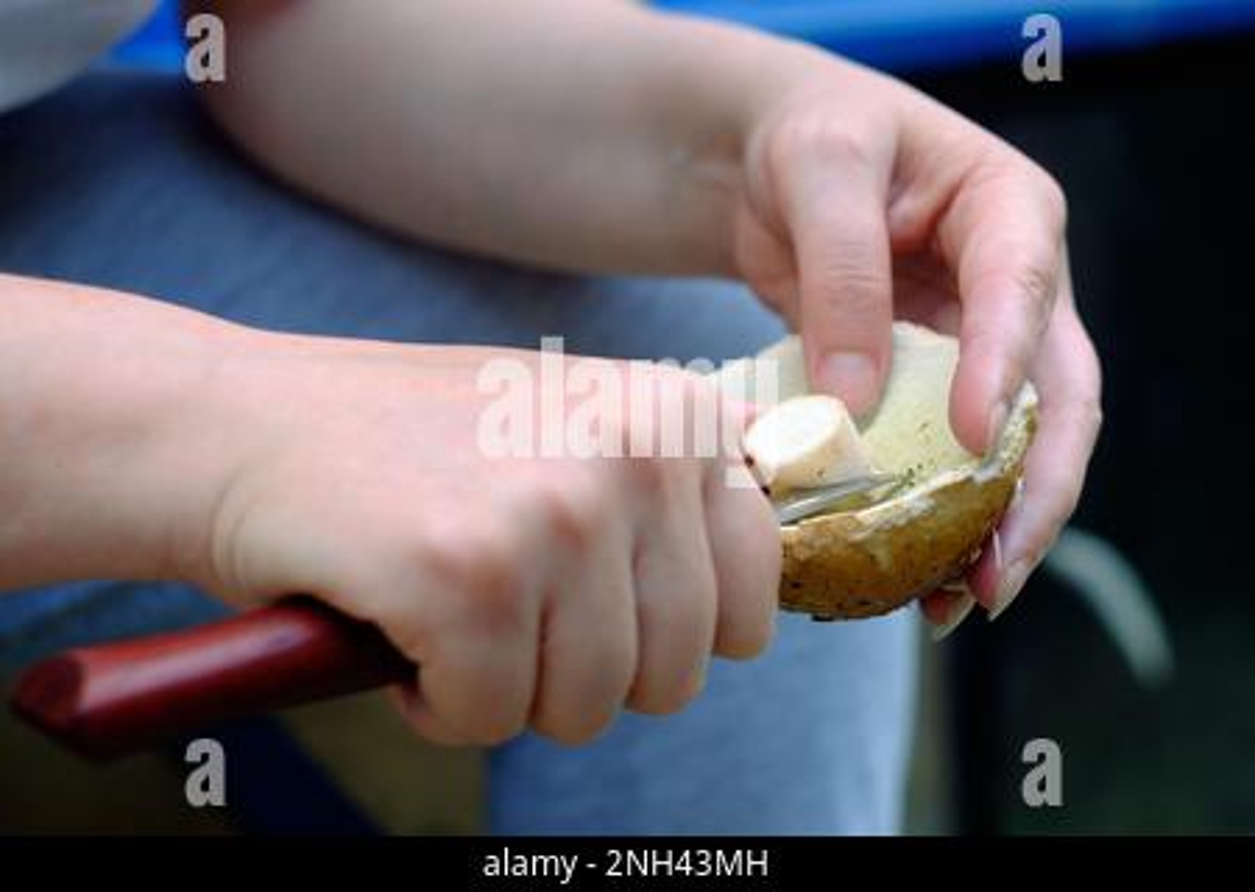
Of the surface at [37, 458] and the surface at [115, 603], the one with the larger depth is the surface at [115, 603].
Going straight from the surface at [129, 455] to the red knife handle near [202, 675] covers 0.076 metres.
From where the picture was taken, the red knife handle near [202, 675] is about 0.520 metres away.
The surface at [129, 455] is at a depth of 0.578 metres.
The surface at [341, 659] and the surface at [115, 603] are 0.236 metres apart.
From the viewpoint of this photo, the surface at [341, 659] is 0.545 metres away.
